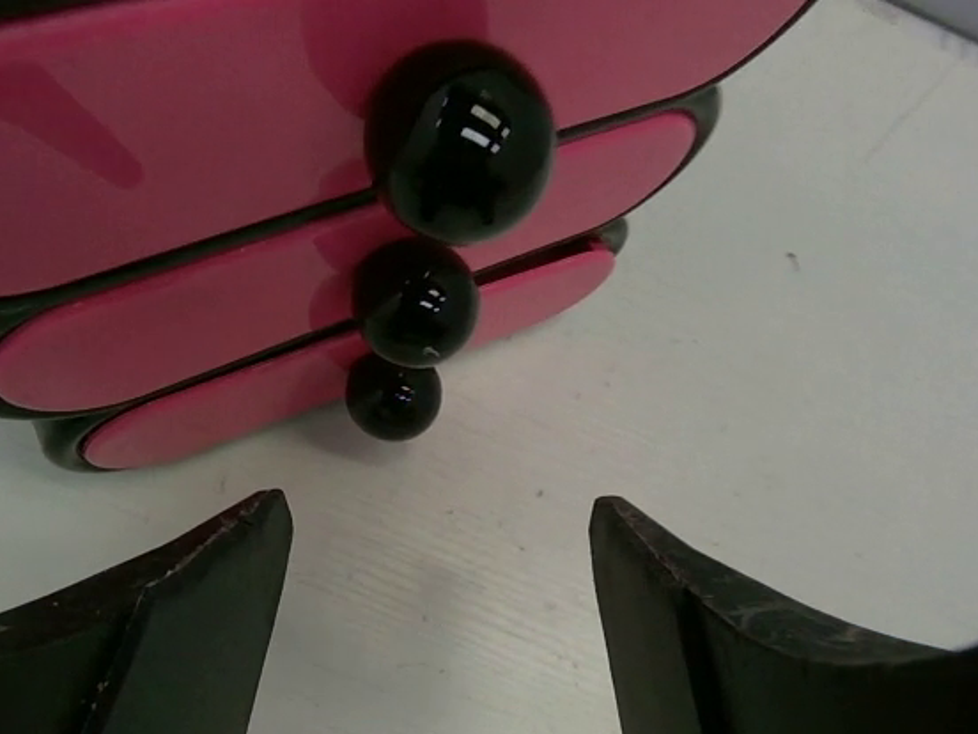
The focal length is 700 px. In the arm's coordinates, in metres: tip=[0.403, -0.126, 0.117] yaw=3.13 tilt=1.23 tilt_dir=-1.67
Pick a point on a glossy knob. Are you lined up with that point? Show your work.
Glossy knob: at (419, 302)
Where the gripper would land if lowered straight down: (378, 570)
Error right in the image: about -0.007 m (as if seen from straight overhead; perspective puts the point's pixel right of the landing spot)
Error up in the image: about 0.045 m
Image right, in the arm's axes = (cos(yaw), sin(yaw)) = (cos(3.13), sin(3.13)) = (-1.000, 0.012)
Image up, in the arm's axes = (-sin(yaw), cos(yaw)) = (-0.012, -1.000)
Move = error right * image right + error up * image up = -0.007 * (-1.000, 0.012) + 0.045 * (-0.012, -1.000) = (0.006, -0.045) m
New position = tip + move = (0.403, -0.126) + (0.006, -0.045) = (0.409, -0.171) m
Length of the move = sqrt(0.006^2 + (-0.045)^2) = 0.045 m
Lined up (within 0.02 m)? 0.045 >= 0.02, so no
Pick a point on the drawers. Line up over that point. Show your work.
Drawers: at (174, 337)
Where the gripper would land if lowered straight down: (378, 570)
Error right in the image: about -0.058 m
Error up in the image: about 0.035 m
Image right, in the arm's axes = (cos(yaw), sin(yaw)) = (cos(3.13), sin(3.13)) = (-1.000, 0.012)
Image up, in the arm's axes = (-sin(yaw), cos(yaw)) = (-0.012, -1.000)
Move = error right * image right + error up * image up = -0.058 * (-1.000, 0.012) + 0.035 * (-0.012, -1.000) = (0.058, -0.036) m
New position = tip + move = (0.403, -0.126) + (0.058, -0.036) = (0.461, -0.162) m
Length of the move = sqrt(0.058^2 + (-0.036)^2) = 0.068 m
Lined up before moving (within 0.02 m)? 0.068 >= 0.02, so no
